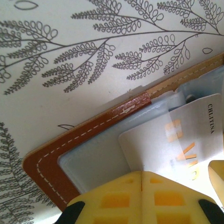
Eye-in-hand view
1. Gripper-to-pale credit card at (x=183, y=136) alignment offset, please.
0.021 metres right, 0.021 metres up.
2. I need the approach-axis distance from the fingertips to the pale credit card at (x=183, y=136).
0.009 metres.
